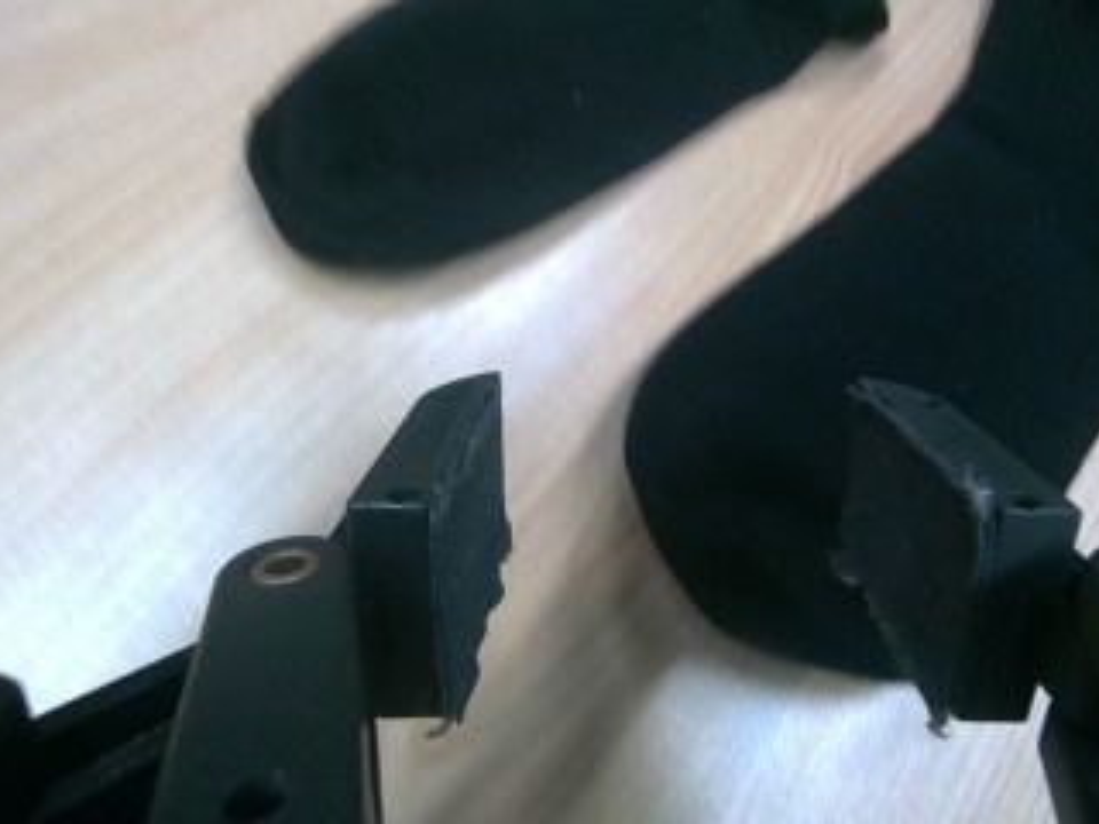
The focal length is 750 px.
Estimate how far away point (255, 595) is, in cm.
6.5
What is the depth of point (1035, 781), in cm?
13.2
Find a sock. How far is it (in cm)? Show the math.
Position in the image: (1018, 266)
Opposite edges: (849, 203), (1093, 435)
Size in the image = √((1093 - 849)² + (435 - 203)²) = 337 px
Actual size ≈ 7.7 cm
Depth = focal length · actual size / size in the image = 750 · 7.7 / 337 = 17.1 cm
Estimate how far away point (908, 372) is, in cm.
16.3
